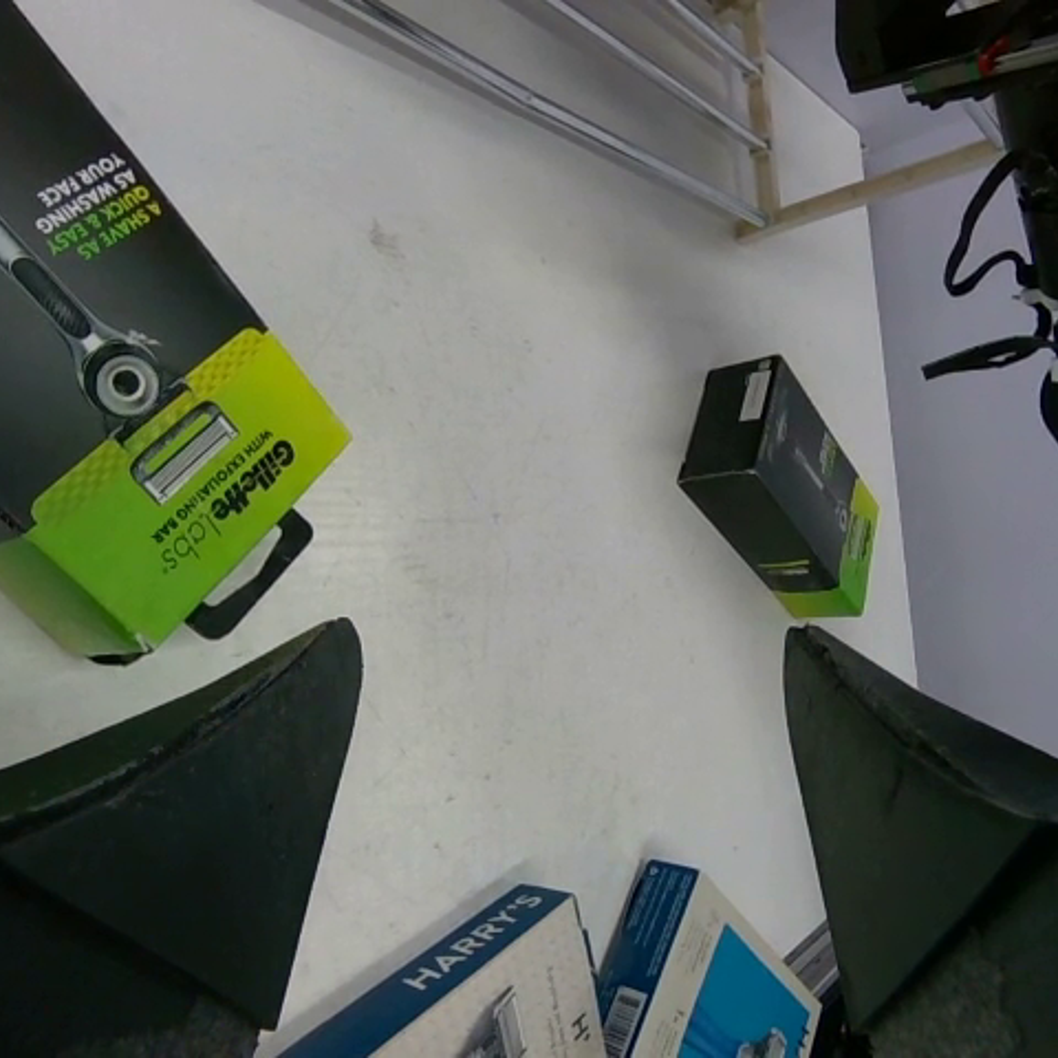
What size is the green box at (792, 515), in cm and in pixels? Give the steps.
True span ~ 20.0 cm
Edge pixels: (705, 381), (856, 614)
Span in the image = sqrt((856 - 705)**2 + (614 - 381)**2) = 278 px
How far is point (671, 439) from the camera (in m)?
0.550
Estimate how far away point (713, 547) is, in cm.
57.7
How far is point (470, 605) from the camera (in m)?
0.404
